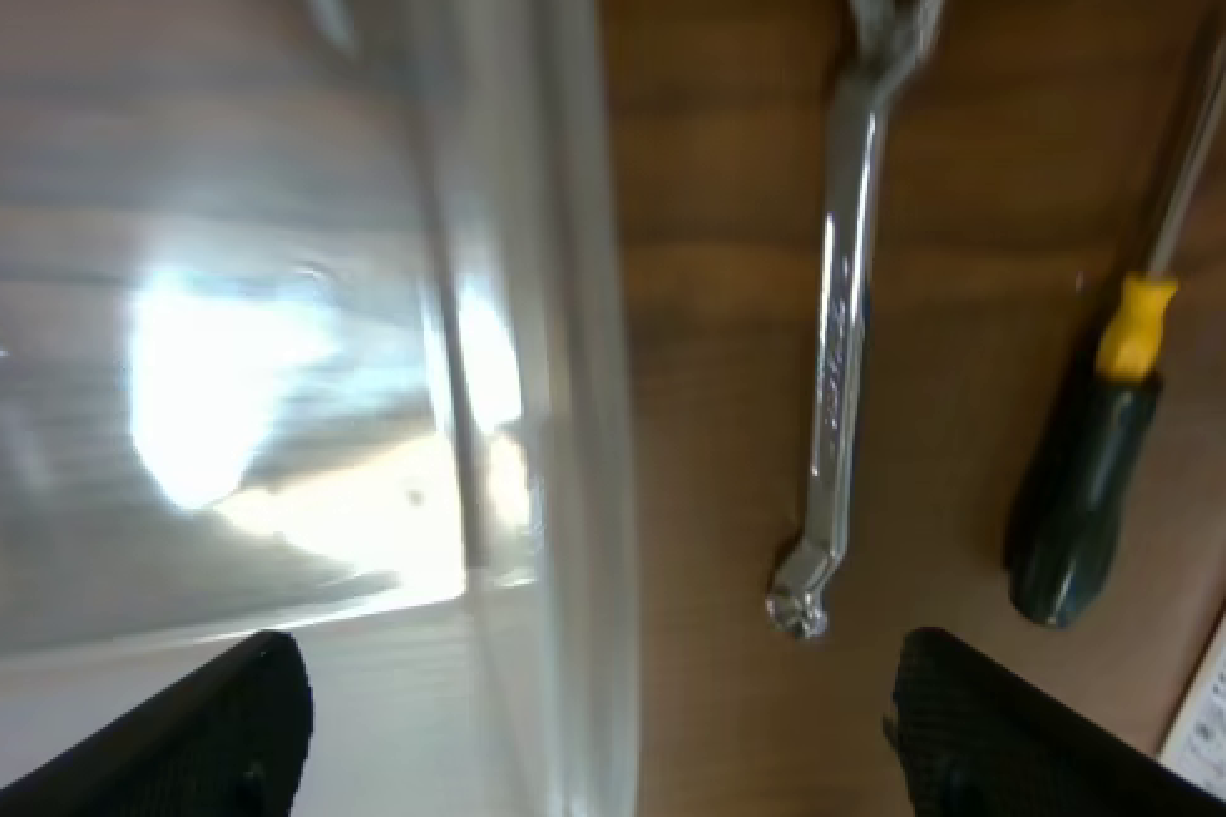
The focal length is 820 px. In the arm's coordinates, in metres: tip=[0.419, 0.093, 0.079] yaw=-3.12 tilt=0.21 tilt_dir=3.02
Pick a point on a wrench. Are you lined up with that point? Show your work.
Wrench: pixel (898, 33)
Spot straight below the gripper: (501, 381)
Gap right in the image ≈ 0.076 m
Gap up in the image ≈ 0.067 m
Image right, in the arm's axes = (cos(yaw), sin(yaw)) = (cos(-3.12), sin(-3.12)) = (-1.000, -0.022)
Image up, in the arm's axes = (-sin(yaw), cos(yaw)) = (0.022, -1.000)
Move = gap right × image right + gap up × image up = 0.076 × (-1.000, -0.022) + 0.067 × (0.022, -1.000) = (-0.075, -0.069) m
New position = tip + move = (0.419, 0.093) + (-0.075, -0.069) = (0.344, 0.024) m
Distance to move = √((-0.075)² + (-0.069)²) = 0.102 m
Lined up (within 0.02 m)? 0.102 ≥ 0.02, so no
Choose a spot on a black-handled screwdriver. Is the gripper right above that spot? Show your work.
Black-handled screwdriver: pixel (1071, 499)
Spot straight below the gripper: (501, 381)
Gap right in the image ≈ 0.139 m
Gap up in the image ≈ -0.038 m
Image right, in the arm's axes = (cos(yaw), sin(yaw)) = (cos(-3.12), sin(-3.12)) = (-1.000, -0.022)
Image up, in the arm's axes = (-sin(yaw), cos(yaw)) = (0.022, -1.000)
Move = gap right × image right + gap up × image up = 0.139 × (-1.000, -0.022) + (-0.038) × (0.022, -1.000) = (-0.140, 0.035) m
New position = tip + move = (0.419, 0.093) + (-0.140, 0.035) = (0.279, 0.128) m
Distance to move = √((-0.140)² + 0.035²) = 0.144 m
Lined up (within 0.02 m)? 0.144 ≥ 0.02, so no
